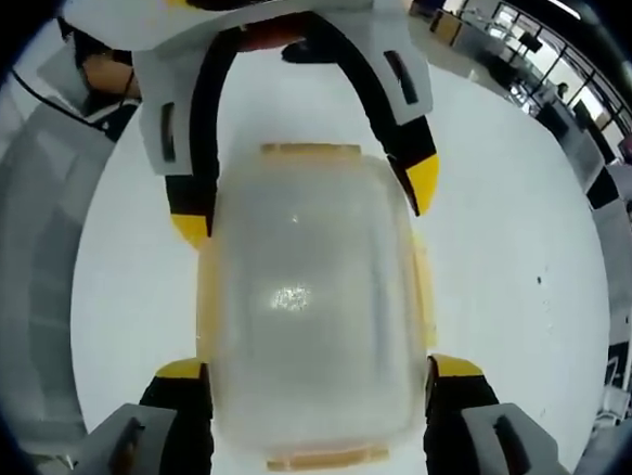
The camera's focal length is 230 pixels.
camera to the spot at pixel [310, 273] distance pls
14.0cm.

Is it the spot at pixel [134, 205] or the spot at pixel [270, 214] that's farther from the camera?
The spot at pixel [134, 205].

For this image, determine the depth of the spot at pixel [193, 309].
16.0cm.

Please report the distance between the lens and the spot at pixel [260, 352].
12.3cm.

